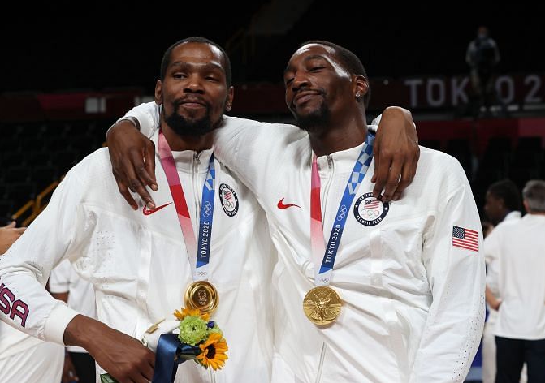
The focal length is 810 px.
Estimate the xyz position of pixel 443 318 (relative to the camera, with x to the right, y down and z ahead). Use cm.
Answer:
(55, 41, 261)

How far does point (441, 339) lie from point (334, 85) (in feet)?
3.26

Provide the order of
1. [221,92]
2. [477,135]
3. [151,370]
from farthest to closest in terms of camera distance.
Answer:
[477,135], [221,92], [151,370]

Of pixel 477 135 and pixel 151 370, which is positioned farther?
pixel 477 135

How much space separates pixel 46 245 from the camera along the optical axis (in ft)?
9.20

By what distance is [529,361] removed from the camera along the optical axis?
623 centimetres

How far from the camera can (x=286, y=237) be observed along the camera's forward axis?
288cm

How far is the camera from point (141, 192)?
2.85 m

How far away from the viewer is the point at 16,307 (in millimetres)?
2663

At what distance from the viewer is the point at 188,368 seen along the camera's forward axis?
282 cm

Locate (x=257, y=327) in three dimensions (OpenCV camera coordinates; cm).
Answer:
(-5, 49, 293)

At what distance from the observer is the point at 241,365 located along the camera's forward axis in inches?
112

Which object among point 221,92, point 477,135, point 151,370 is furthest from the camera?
point 477,135

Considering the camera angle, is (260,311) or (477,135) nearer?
(260,311)

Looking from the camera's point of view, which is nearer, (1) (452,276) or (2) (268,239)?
(1) (452,276)

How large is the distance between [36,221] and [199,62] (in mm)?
820

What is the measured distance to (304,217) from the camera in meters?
2.84

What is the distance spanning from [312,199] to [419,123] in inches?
505

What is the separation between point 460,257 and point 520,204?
4.75m

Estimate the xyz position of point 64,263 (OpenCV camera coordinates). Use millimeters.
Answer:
(-1550, 536, 6073)

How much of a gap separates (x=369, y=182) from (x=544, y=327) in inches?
157

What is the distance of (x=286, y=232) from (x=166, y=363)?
0.64 m

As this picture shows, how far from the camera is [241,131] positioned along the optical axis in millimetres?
3194
